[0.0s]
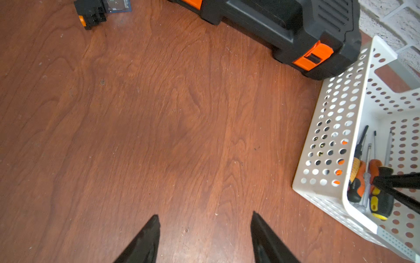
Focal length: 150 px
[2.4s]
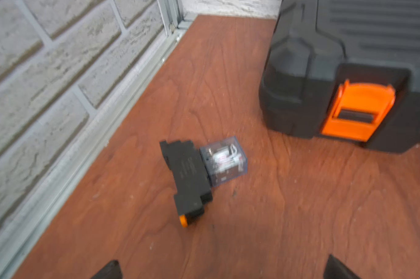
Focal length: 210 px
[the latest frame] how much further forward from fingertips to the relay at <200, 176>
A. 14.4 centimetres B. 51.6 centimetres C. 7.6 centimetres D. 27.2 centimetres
C.
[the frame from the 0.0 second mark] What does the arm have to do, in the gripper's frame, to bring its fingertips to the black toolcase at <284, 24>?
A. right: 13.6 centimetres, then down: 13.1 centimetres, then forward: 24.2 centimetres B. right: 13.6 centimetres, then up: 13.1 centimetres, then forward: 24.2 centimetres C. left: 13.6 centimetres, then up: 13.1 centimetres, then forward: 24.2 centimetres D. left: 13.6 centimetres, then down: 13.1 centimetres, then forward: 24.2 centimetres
B.
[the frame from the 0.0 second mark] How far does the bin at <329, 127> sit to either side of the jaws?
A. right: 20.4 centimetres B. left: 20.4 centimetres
A.
